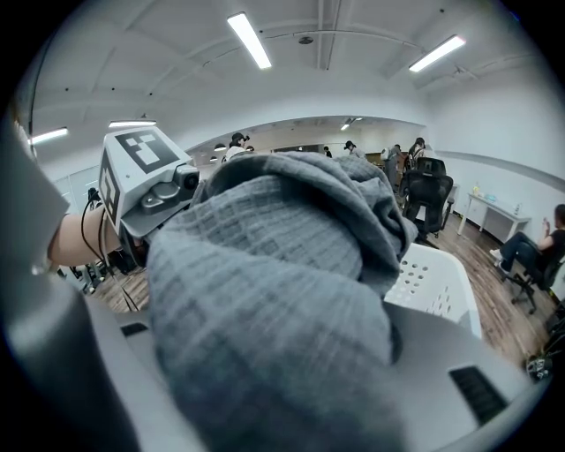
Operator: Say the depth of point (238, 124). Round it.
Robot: 2.78 meters
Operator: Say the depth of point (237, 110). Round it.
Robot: 2.61 meters
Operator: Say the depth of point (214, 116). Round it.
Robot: 2.68 meters
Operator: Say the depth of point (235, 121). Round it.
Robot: 2.75 meters
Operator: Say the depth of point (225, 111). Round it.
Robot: 2.62 meters
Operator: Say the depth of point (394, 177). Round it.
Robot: 3.55 meters
